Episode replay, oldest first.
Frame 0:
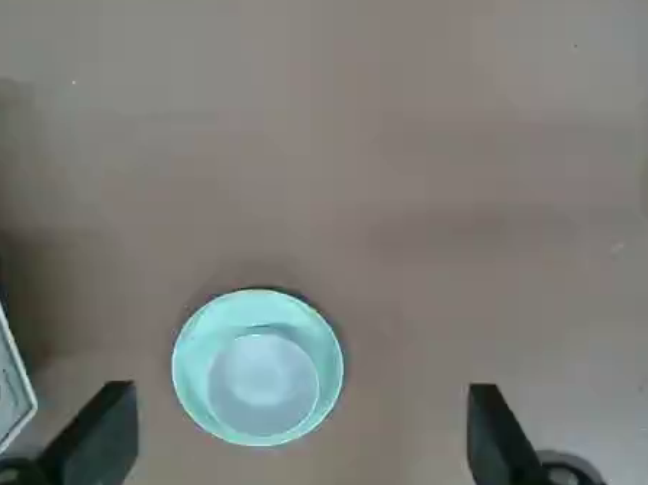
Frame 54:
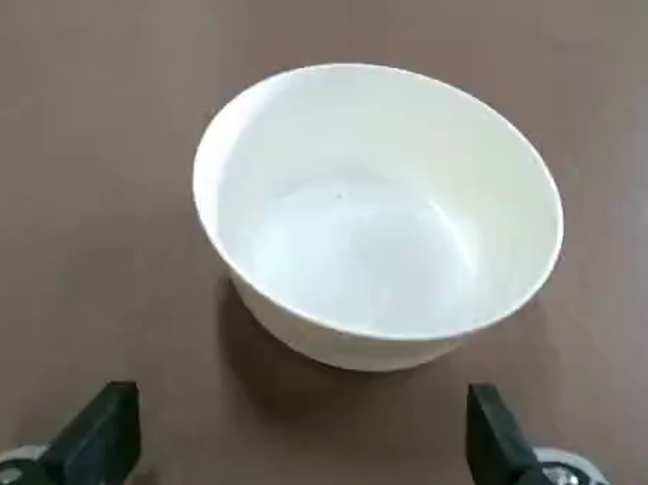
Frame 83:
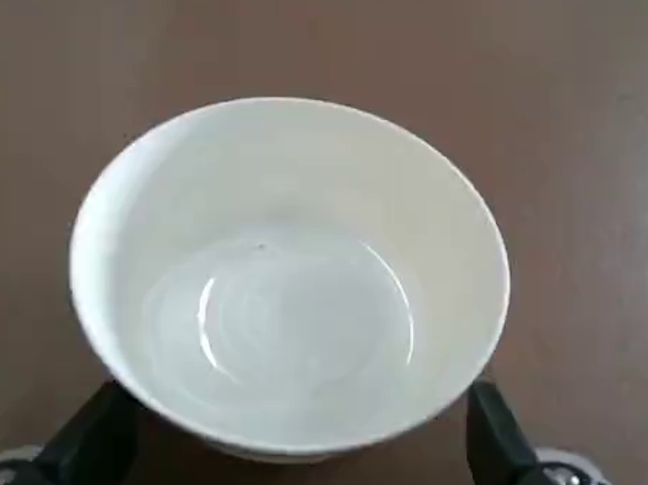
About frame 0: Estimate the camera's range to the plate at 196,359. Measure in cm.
The depth is 62.5 centimeters.
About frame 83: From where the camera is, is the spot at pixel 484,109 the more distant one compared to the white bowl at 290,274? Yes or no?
Yes.
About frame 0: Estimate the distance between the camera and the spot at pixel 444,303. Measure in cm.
Somewhere near 62.5 centimeters.
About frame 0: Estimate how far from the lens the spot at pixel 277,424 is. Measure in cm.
The spot at pixel 277,424 sits about 62.9 centimeters away.
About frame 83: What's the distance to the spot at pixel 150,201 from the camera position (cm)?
Its depth is about 17.5 centimeters.
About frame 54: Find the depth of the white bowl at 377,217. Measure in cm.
It's about 22.6 centimeters away.
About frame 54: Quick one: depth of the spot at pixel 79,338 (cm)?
Around 18.6 centimeters.
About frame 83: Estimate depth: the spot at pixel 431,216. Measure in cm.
It's roughly 18.6 centimeters from the lens.
